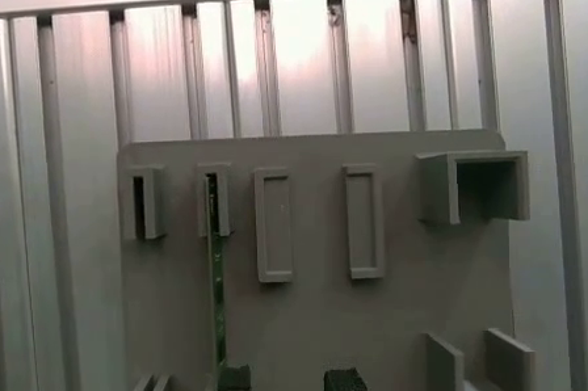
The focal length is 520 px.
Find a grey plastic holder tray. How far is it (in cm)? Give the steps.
Location: (366, 246)
Endpoints: (125, 323), (510, 309)
Span in the image = sqrt((510 - 125)**2 + (323 - 309)**2) = 385 px
Physical span ~ 20.5 cm
Depth = focal length * physical span / span in the image = 520 * 20.5 / 385 = 27.7 cm
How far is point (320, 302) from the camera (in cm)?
27.4
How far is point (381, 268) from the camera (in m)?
0.264
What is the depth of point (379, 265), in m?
0.264
